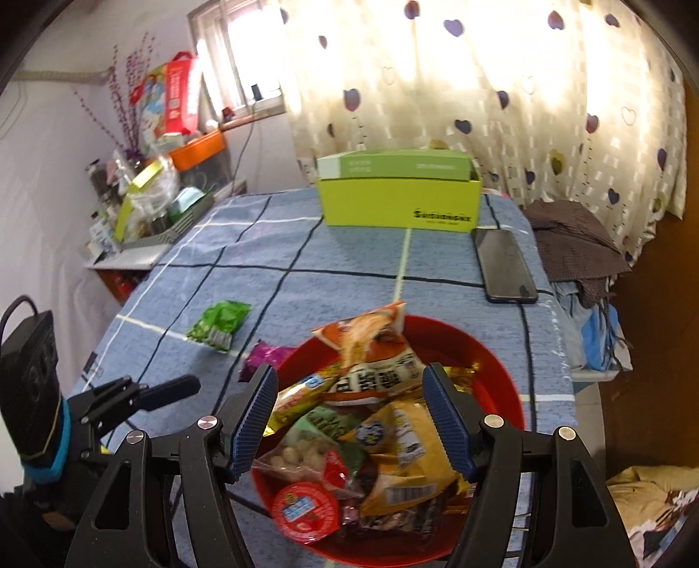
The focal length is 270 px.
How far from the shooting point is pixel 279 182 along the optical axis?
0.853m

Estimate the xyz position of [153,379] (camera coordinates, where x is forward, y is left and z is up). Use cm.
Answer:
(29.2, 27.5, -11.6)

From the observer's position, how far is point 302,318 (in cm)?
33.2

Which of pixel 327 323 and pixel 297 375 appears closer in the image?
pixel 297 375

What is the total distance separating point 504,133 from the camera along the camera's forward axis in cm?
51.7

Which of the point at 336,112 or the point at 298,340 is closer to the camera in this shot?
the point at 298,340

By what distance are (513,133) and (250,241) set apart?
69.8cm

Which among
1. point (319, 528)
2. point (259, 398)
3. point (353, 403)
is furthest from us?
point (353, 403)

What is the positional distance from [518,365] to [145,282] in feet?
2.211

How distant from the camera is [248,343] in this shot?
1.040 ft

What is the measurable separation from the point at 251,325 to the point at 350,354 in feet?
0.646

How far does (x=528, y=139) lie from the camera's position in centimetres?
48.1

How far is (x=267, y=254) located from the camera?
0.445 m

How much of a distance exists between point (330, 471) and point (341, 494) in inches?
0.75

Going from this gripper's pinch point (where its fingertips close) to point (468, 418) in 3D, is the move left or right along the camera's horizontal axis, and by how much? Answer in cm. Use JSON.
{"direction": "right", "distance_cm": 3.7}

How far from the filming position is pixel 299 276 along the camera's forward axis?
39.0 cm

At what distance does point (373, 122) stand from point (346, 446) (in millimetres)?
671

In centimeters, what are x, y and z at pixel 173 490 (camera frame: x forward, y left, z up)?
(18.5, 18.7, -20.6)

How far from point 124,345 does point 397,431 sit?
1.525ft

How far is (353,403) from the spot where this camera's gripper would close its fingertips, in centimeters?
7.1

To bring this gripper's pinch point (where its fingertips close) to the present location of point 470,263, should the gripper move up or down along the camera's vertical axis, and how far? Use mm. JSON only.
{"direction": "up", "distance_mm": 85}

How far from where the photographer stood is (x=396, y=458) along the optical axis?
0.153 metres

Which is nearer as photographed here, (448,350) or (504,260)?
(448,350)

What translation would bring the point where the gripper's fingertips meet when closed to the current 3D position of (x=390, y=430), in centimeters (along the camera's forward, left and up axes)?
(3.7, -2.7, -5.4)

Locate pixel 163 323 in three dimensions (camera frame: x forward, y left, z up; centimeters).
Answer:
(36.5, 30.4, -4.4)

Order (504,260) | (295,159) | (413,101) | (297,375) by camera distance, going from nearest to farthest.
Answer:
1. (297,375)
2. (504,260)
3. (413,101)
4. (295,159)

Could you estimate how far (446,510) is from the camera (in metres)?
0.136
